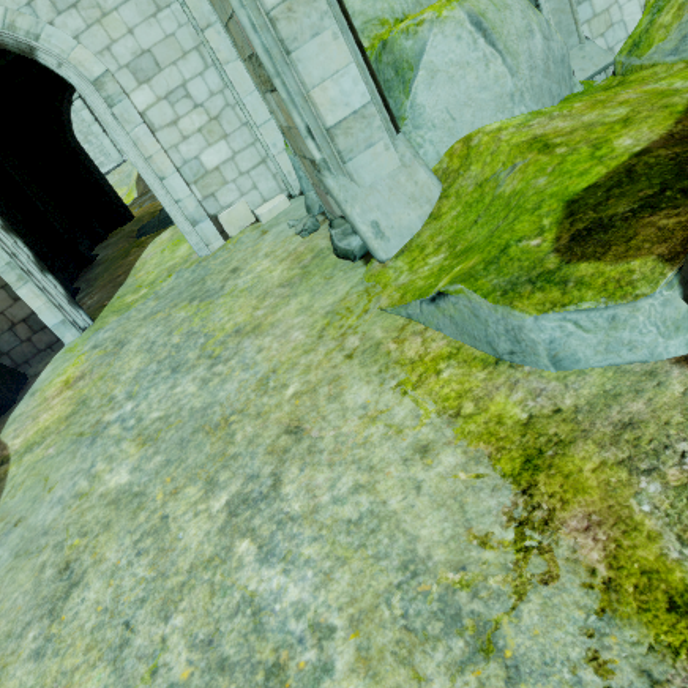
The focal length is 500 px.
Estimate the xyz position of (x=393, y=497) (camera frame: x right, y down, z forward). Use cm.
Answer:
(25, 83, 283)

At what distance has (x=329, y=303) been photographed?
4.98m

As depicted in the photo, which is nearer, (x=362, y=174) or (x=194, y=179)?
(x=362, y=174)

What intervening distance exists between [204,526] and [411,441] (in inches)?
59.0

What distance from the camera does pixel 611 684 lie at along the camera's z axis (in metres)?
1.85

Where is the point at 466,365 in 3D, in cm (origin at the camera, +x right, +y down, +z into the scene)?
(76, 13, 339)

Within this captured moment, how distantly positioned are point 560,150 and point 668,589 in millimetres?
3112

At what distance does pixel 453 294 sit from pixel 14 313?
816 centimetres

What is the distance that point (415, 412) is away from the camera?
3266 millimetres

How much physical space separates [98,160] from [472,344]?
144 ft

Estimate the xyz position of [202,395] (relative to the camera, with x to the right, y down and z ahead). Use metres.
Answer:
(-1.38, 0.49, 4.75)

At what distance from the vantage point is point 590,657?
1.93 meters

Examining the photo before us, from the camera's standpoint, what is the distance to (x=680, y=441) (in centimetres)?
240

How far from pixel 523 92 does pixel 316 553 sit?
500cm

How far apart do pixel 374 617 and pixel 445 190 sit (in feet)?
12.6

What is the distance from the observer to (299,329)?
192 inches

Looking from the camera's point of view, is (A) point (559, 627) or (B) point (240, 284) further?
(B) point (240, 284)

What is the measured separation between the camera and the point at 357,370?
12.8 feet

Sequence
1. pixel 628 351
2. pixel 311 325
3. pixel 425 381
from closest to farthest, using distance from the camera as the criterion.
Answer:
pixel 628 351
pixel 425 381
pixel 311 325

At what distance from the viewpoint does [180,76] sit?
301 inches

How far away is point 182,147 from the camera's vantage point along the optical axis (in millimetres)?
8064

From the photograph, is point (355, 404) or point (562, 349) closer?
point (562, 349)

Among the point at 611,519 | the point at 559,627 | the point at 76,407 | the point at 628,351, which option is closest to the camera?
the point at 559,627
